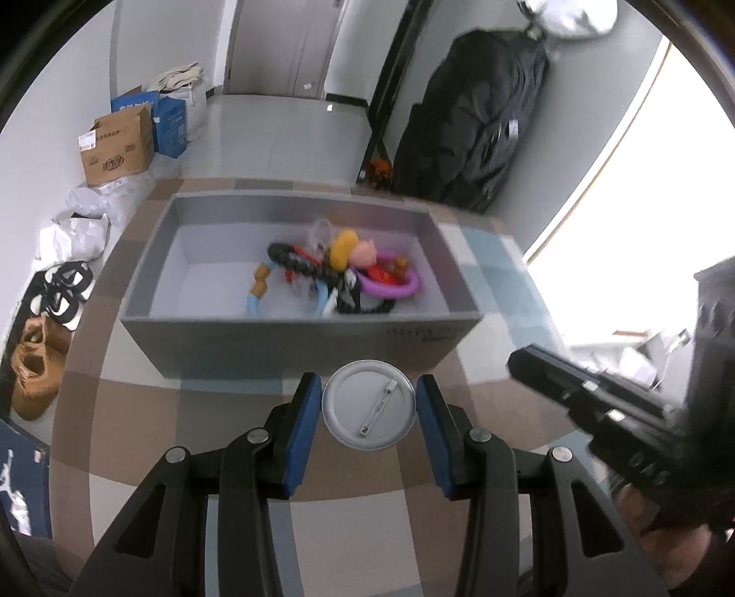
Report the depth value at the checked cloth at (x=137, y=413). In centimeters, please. ~11.6 centimeters
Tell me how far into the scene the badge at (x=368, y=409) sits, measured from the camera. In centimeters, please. ~11.5 centimeters
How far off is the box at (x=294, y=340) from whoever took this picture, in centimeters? ~12.2 centimeters
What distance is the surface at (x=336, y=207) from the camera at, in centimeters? ~17.7 centimeters
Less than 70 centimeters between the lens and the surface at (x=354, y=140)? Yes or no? no
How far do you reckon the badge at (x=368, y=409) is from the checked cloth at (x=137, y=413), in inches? ~5.3 inches
